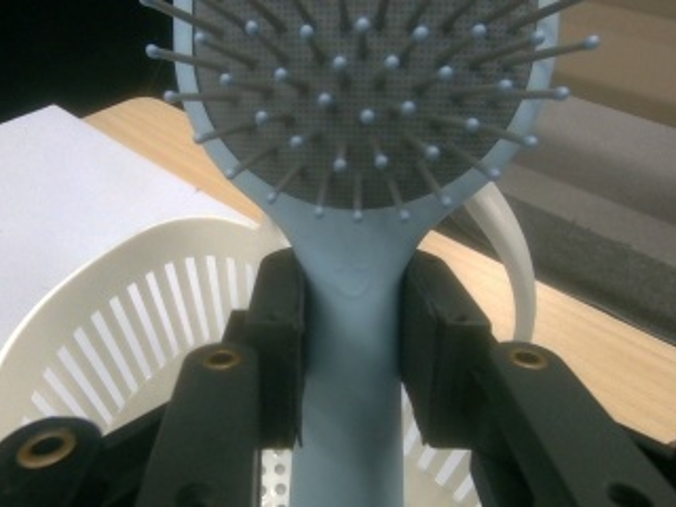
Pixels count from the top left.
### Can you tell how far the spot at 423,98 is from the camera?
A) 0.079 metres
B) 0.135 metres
A

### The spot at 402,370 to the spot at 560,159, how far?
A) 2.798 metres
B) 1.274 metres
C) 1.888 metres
C

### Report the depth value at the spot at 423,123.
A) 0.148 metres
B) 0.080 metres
B

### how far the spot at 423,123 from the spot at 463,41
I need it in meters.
0.014 metres

